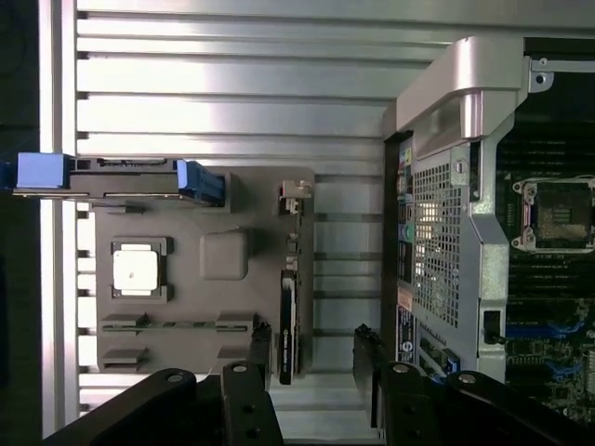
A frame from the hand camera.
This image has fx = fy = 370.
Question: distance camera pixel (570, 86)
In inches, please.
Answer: About 9.2in.

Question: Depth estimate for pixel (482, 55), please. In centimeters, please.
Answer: About 20.7cm.

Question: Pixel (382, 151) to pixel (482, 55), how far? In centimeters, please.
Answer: About 17.2cm.

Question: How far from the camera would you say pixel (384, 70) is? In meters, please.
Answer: About 0.374m.

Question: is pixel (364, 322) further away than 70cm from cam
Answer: No.

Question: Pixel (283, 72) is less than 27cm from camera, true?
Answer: No.

